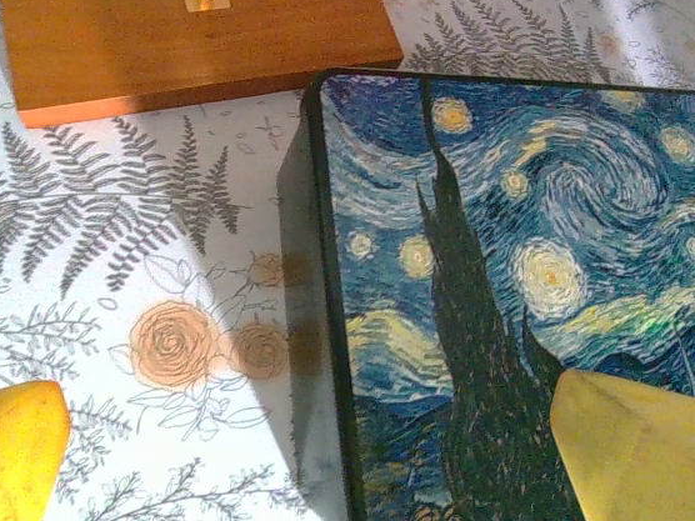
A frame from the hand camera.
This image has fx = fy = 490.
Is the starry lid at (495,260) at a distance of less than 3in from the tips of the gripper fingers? Nope.
